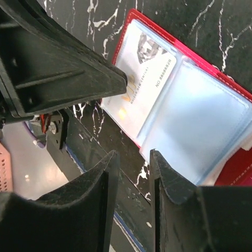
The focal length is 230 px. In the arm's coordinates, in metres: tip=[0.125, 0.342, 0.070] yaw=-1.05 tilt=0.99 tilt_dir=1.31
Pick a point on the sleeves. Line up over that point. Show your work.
Sleeves: at (205, 120)
Spot straight below the gripper: (177, 141)
Error right in the picture ~ 0.024 m
Error up in the picture ~ 0.020 m
Picture right, in the arm's axes = (cos(yaw), sin(yaw)) = (cos(-1.05), sin(-1.05)) = (0.498, -0.867)
Picture up, in the arm's axes = (-sin(yaw), cos(yaw)) = (0.867, 0.498)
Move = error right * picture right + error up * picture up = 0.024 * (0.498, -0.867) + 0.020 * (0.867, 0.498) = (0.029, -0.011) m
Goal = tip + move = (0.125, 0.342) + (0.029, -0.011) = (0.154, 0.331) m
Distance to move = sqrt(0.029**2 + (-0.011)**2) = 0.031 m
Lined up before the move (within 0.02 m)? 0.031 >= 0.02, so no
